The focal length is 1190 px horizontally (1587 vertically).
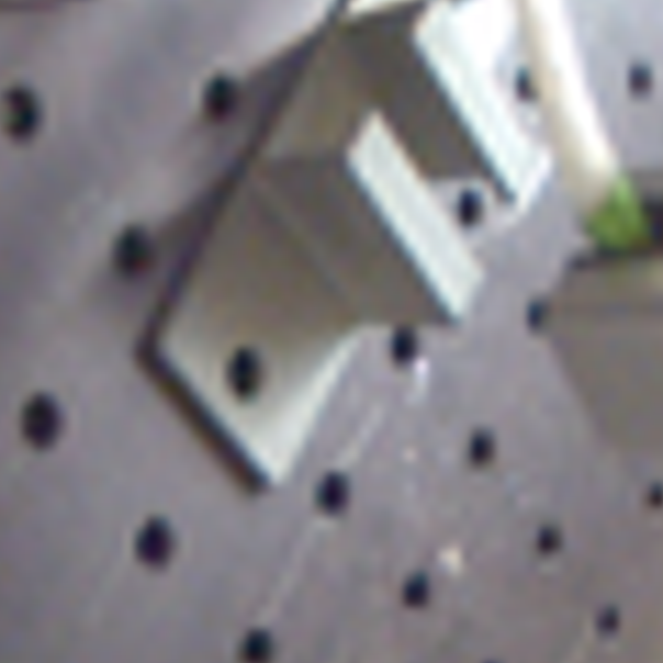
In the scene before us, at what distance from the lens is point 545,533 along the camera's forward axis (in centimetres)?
24.2

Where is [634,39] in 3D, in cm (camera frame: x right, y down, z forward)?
(6.6, -4.7, 24.8)

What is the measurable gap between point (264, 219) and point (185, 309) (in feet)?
0.059

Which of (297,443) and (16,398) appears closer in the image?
(16,398)

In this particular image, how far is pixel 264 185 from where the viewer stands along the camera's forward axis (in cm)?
19.0

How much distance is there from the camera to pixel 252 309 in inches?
7.49

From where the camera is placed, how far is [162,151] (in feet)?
0.603

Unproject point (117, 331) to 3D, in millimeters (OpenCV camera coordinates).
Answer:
(-33, 0, 181)

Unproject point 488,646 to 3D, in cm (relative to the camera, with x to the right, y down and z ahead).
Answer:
(3.1, 4.7, 22.9)

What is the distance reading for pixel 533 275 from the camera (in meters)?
0.232

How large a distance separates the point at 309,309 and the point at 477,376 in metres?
0.043

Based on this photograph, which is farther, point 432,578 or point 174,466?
point 432,578

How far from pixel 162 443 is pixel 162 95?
4.1cm

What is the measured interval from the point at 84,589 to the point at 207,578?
22mm

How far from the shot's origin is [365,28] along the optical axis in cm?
19.1

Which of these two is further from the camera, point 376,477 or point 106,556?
point 376,477

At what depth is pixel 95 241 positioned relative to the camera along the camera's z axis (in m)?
0.178

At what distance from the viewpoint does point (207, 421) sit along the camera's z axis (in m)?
0.189

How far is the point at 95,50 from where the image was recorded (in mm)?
176

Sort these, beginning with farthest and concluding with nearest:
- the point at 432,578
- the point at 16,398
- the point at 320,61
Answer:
the point at 432,578, the point at 320,61, the point at 16,398

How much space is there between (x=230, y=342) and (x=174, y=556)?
2.7 centimetres

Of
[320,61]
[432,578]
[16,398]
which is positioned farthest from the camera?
[432,578]

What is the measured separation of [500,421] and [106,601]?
0.277 ft
